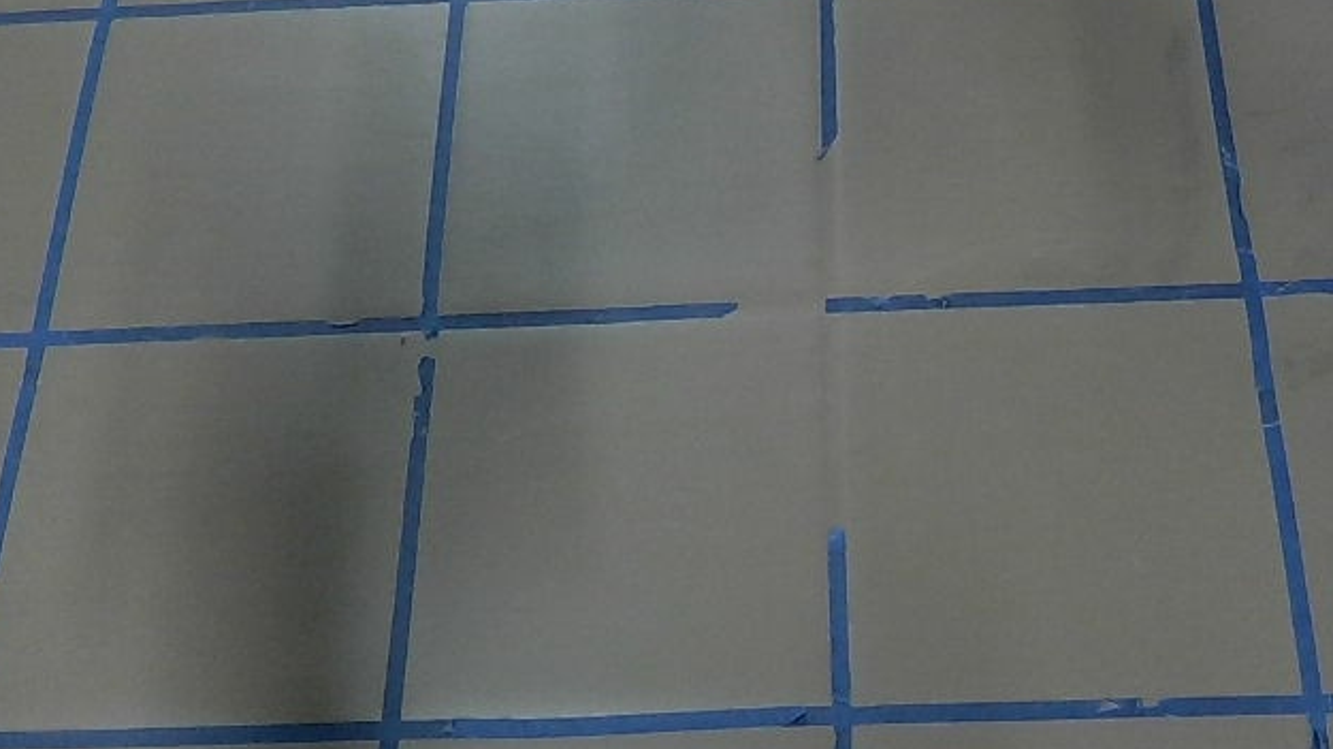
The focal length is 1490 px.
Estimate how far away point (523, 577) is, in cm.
82.8
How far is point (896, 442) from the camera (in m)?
0.843
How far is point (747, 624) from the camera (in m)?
0.808
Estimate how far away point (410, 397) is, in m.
0.874
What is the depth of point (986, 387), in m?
0.861
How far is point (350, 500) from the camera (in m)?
0.854
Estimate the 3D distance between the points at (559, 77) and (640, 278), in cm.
15.5
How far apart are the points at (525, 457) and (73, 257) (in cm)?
32.5
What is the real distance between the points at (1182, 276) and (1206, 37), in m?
0.174
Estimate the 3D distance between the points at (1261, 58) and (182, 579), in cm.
71.5
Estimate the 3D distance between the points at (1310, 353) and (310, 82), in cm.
65.0
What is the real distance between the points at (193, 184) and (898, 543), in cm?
50.3
